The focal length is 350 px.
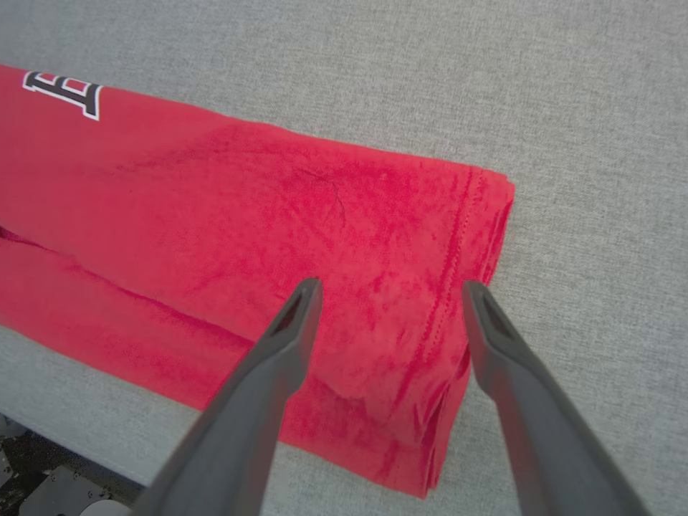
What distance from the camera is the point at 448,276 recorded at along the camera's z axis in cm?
14.7

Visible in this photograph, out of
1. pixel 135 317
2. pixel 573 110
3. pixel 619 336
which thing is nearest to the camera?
pixel 619 336

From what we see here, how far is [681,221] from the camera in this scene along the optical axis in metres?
0.141

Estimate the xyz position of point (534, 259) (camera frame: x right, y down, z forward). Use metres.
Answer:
(0.086, 0.001, 0.152)

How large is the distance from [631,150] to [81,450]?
326 mm

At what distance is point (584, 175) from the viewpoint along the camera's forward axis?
0.503 ft

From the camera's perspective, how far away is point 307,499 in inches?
6.50

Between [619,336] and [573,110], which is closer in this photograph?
[619,336]

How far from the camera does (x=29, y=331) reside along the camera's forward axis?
0.211 meters

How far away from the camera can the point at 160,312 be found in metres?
0.188

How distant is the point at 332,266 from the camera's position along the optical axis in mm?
163

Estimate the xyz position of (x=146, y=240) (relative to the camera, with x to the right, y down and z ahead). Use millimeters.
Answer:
(-102, -9, 191)

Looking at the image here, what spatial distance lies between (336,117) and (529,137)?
9.8 cm

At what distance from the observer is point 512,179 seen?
16.0 cm

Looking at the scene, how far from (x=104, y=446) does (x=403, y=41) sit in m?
0.273

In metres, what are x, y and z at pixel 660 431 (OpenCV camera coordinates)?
(0.131, 0.072, 0.130)

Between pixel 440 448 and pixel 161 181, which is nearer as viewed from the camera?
pixel 440 448

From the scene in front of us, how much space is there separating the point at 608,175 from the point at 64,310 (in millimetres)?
289

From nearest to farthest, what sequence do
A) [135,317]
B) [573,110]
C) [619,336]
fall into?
[619,336] → [573,110] → [135,317]

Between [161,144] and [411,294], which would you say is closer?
[411,294]

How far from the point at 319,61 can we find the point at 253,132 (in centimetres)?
5.9

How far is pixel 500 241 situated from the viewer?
14.9 cm

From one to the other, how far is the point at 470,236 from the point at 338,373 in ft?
0.267
